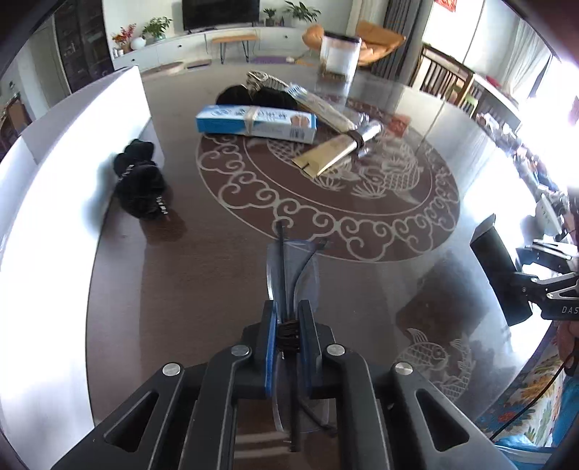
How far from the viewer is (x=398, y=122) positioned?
0.314m

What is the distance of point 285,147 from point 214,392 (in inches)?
9.68

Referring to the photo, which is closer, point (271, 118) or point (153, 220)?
point (153, 220)

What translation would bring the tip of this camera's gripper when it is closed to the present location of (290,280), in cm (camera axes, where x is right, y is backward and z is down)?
(0.5, -3.7, -1.3)

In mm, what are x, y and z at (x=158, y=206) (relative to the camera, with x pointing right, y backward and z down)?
(-112, -173, -39)

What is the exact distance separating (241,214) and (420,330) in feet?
0.613

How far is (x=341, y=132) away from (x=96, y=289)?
326mm

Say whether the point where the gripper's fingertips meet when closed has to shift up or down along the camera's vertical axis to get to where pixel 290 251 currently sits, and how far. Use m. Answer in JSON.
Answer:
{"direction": "up", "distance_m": 0.034}

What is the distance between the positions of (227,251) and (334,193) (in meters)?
0.117

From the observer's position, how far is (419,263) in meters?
0.185

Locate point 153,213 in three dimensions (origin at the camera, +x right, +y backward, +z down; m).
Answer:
(-0.117, -0.173, -0.033)

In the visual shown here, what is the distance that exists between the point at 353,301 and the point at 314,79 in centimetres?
44.8

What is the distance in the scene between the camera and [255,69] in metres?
0.377

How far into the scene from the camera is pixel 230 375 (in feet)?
0.209

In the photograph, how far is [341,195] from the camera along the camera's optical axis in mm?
211

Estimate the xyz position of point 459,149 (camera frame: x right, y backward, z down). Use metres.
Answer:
(0.358, -0.316, -0.208)

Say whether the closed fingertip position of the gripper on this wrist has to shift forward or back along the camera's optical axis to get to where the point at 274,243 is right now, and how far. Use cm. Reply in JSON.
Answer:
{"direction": "forward", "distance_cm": 5.0}

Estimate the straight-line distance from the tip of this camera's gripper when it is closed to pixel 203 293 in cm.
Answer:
6.6

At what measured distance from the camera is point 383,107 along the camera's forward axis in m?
0.336

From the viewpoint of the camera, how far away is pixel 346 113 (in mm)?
292

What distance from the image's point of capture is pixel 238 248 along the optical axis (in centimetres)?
17.6

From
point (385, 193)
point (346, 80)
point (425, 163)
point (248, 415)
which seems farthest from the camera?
point (346, 80)

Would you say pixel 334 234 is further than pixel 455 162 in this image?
No

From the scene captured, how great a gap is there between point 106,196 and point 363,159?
30.0 centimetres

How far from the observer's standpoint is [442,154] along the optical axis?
28.8 centimetres

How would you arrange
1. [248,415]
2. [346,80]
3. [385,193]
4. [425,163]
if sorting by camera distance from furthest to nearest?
[346,80]
[425,163]
[385,193]
[248,415]

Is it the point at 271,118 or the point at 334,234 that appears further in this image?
the point at 271,118
